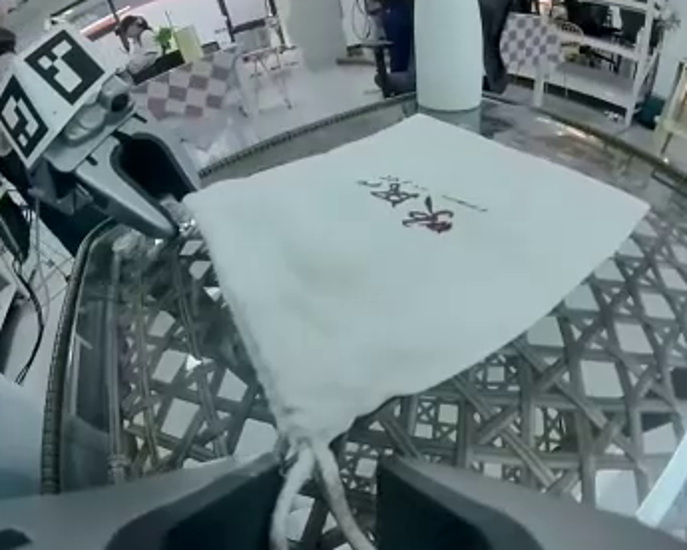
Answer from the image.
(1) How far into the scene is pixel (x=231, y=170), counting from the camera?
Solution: Its depth is about 36.4 centimetres.
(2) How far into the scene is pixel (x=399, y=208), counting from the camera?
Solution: Its depth is about 22.7 centimetres.
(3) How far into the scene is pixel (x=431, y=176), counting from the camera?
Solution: Its depth is about 25.4 centimetres.
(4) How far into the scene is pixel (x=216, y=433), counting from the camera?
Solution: Its depth is about 14.7 centimetres.
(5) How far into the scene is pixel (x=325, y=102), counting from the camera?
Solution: Its depth is about 318.5 centimetres.
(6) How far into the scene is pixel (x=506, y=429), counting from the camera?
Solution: Its depth is about 12.2 centimetres.
